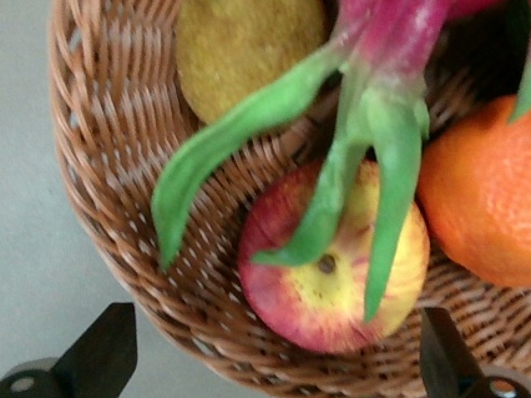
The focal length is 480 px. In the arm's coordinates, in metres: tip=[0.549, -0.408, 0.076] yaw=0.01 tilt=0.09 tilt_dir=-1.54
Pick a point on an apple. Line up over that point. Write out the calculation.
Apple: at (309, 303)
Where the gripper would land: (280, 323)
Gap right in the image ≈ 0.011 m
Gap up in the image ≈ 0.007 m
Image right, in the arm's axes = (cos(yaw), sin(yaw)) = (cos(0.01), sin(0.01)) = (1.000, 0.010)
Image up, in the arm's axes = (-sin(yaw), cos(yaw)) = (-0.010, 1.000)
Move = gap right × image right + gap up × image up = 0.011 × (1.000, 0.010) + 0.007 × (-0.010, 1.000) = (0.011, 0.007) m
New position = tip + move = (0.549, -0.408) + (0.011, 0.007) = (0.560, -0.401) m
Distance to move = √(0.011² + 0.007²) = 0.013 m
Already lined up (within 0.02 m)? 0.013 < 0.02, so yes
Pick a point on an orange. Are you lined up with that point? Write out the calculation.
Orange: at (522, 197)
Where the gripper would land: (280, 323)
Gap right in the image ≈ 0.081 m
Gap up in the image ≈ 0.046 m
Image right, in the arm's axes = (cos(yaw), sin(yaw)) = (cos(0.01), sin(0.01)) = (1.000, 0.010)
Image up, in the arm's axes = (-sin(yaw), cos(yaw)) = (-0.010, 1.000)
Move = gap right × image right + gap up × image up = 0.081 × (1.000, 0.010) + 0.046 × (-0.010, 1.000) = (0.081, 0.047) m
New position = tip + move = (0.549, -0.408) + (0.081, 0.047) = (0.630, -0.361) m
Distance to move = √(0.081² + 0.047²) = 0.094 m
Lined up (within 0.02 m)? 0.094 ≥ 0.02, so no
